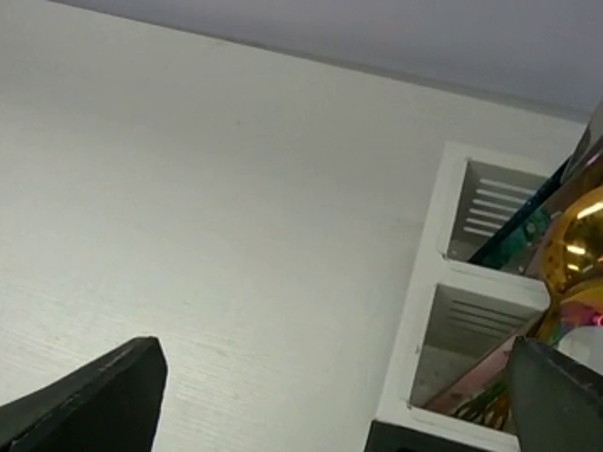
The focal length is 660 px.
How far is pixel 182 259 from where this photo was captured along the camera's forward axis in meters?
0.54

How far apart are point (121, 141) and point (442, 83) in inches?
12.00

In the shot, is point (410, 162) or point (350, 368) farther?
point (410, 162)

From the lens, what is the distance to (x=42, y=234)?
1.840 feet

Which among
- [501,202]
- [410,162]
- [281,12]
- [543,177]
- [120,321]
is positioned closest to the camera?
[543,177]

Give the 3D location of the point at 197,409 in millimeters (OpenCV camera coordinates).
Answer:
(-75, 133, 480)

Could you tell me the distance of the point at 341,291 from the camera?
520 millimetres

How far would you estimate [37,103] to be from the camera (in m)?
0.63

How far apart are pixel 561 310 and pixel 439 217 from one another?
9.3 cm

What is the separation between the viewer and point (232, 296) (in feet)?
1.72

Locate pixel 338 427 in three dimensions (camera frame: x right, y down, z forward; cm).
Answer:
(2.7, 14.5, 46.7)

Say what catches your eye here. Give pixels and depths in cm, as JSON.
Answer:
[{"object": "blue-green handle", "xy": [531, 224], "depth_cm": 41.2}, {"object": "gold spoon", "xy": [590, 237], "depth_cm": 34.8}, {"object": "white container", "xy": [414, 346], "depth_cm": 35.9}]

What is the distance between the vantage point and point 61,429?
9.6 cm

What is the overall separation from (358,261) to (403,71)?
0.714ft

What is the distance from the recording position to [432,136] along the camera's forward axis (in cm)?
59.1

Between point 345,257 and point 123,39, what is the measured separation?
0.33 meters

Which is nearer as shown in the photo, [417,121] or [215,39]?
[417,121]

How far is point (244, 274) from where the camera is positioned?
533mm
